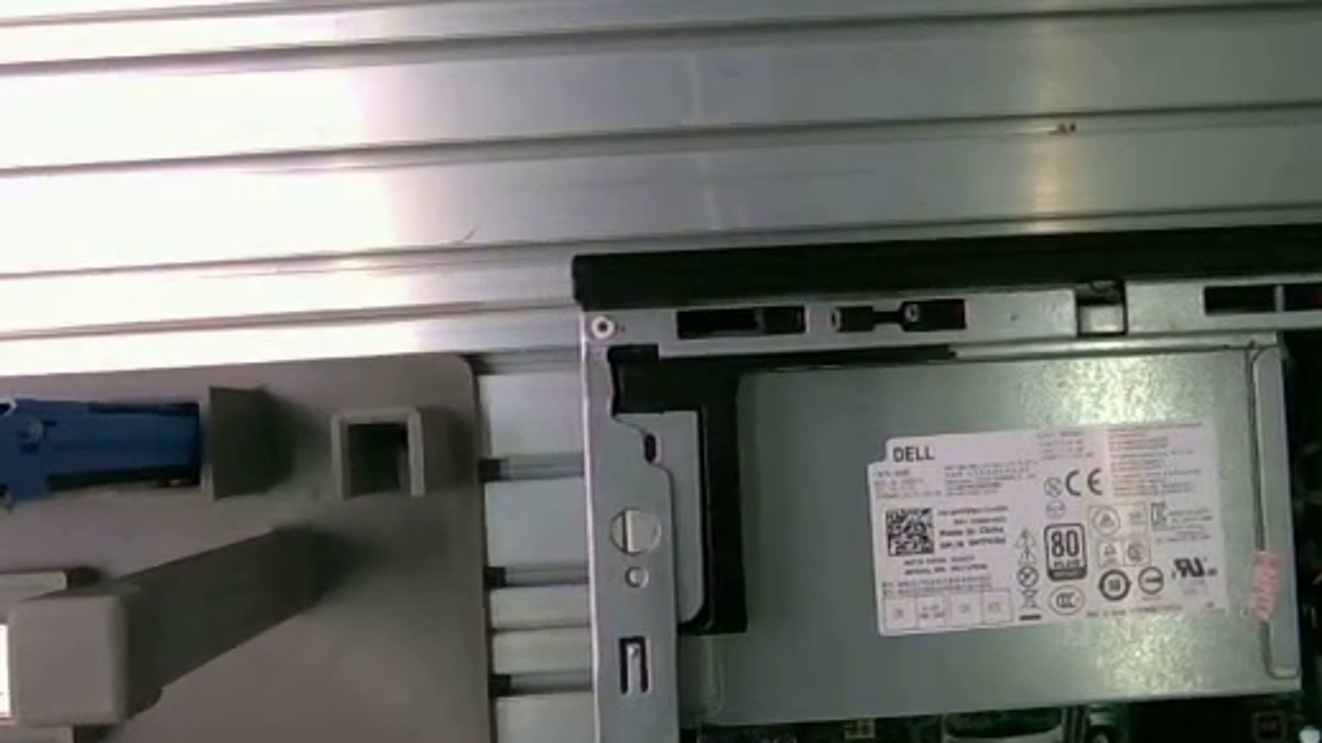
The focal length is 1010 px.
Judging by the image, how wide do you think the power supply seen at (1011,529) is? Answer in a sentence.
The power supply seen at (1011,529) is approximately 0.076 meters in width.
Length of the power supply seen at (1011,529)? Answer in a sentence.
The maximum extent of the power supply seen at (1011,529) is roughly 0.119 meters.
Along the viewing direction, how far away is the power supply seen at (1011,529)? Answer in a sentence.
The depth of the power supply seen at (1011,529) is 0.219 meters.
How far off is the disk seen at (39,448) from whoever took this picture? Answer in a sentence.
The scene depth at the disk seen at (39,448) is 0.248 meters.
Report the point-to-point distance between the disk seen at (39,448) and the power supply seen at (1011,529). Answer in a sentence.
The estimated distance from the power supply seen at (1011,529) to the disk seen at (39,448) is 0.234 meters.
